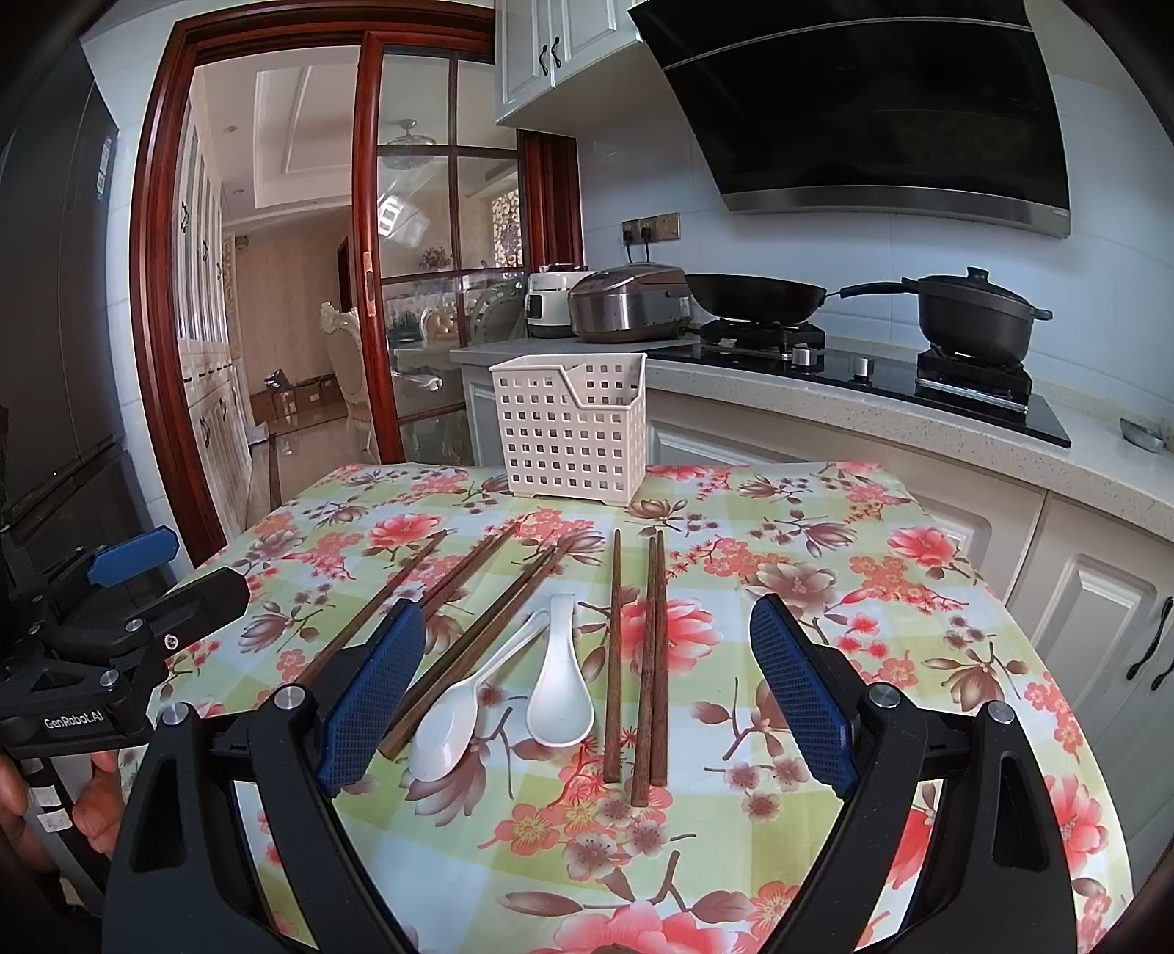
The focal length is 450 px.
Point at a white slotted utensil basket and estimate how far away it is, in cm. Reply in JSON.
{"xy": [569, 431], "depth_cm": 44.8}
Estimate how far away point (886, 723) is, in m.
0.061
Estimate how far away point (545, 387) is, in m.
0.434
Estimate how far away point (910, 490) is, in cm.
46.8
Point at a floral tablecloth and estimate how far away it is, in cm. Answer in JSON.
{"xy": [845, 558], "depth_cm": 34.3}
